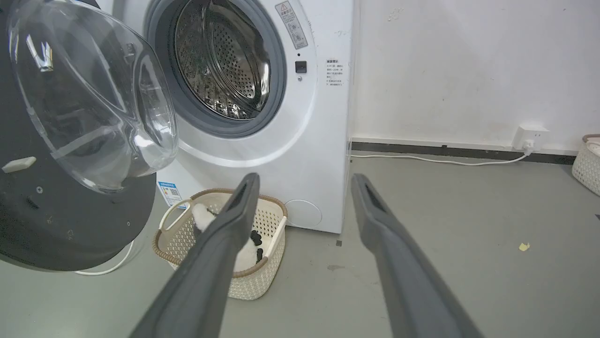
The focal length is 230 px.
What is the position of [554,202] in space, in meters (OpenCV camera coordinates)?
(0.871, 0.126, 0.741)

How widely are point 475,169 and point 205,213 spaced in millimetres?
1023

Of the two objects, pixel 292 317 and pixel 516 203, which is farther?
pixel 516 203

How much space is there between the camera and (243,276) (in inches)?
17.97

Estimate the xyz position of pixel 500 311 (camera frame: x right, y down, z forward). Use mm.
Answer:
(453, 327, 492)

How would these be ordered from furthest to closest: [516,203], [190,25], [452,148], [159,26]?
1. [452,148]
2. [516,203]
3. [190,25]
4. [159,26]

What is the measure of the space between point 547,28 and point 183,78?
1138 millimetres

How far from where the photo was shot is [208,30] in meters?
0.717

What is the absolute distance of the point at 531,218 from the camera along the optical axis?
2.281ft

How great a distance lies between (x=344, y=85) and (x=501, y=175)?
0.858 metres

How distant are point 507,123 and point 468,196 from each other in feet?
1.195

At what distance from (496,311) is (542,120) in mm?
789

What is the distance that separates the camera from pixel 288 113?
1.693 feet

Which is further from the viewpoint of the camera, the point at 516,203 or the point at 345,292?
the point at 516,203

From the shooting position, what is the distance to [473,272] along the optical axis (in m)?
0.575

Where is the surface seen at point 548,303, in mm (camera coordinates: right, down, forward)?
(575, 319, 490)

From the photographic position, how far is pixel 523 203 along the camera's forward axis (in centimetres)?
75.3

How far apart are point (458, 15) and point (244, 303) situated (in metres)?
1.079

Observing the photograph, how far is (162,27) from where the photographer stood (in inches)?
19.93

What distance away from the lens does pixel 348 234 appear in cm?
70.7

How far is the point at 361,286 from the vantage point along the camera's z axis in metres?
0.570

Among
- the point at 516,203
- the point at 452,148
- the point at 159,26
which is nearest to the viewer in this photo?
the point at 159,26
